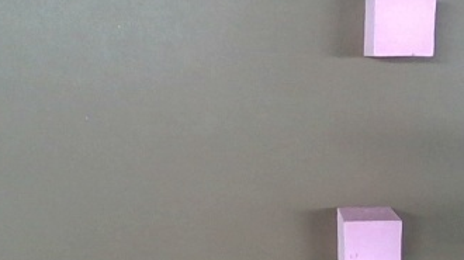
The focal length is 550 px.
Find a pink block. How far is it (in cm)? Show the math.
Pixel: (367, 229)
Edge pixels: (338, 243), (400, 243)
Span in the image = 400 - 338 = 62 px
Real span ≈ 6.4 cm
Distance from the camera = focal length * real span / span in the image = 550 * 6.4 / 62 = 56.8 cm
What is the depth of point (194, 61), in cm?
59.5
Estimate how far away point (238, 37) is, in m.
0.59
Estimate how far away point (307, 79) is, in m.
0.60
